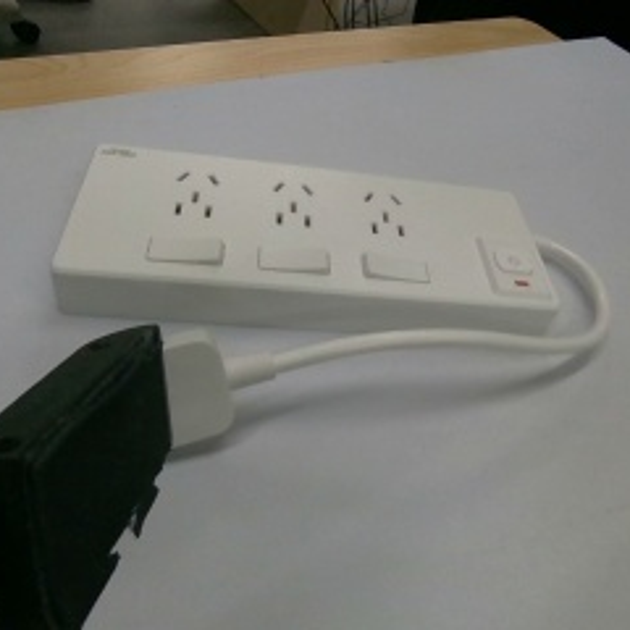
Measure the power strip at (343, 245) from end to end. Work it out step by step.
True size ~ 20.9 cm
Opposite edges: (66, 227), (540, 259)
Size in the image = sqrt((540 - 66)**2 + (259 - 227)**2) = 475 px
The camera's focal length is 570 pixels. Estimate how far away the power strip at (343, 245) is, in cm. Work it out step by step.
Distance = focal length * true size / size in the image = 570 * 20.9 / 475 = 25.1 cm
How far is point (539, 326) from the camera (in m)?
0.260
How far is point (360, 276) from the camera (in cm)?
24.1
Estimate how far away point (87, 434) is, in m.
0.069
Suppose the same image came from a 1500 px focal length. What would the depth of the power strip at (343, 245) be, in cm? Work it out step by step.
Distance = focal length * true size / size in the image = 1500 * 20.9 / 475 = 66.0 cm
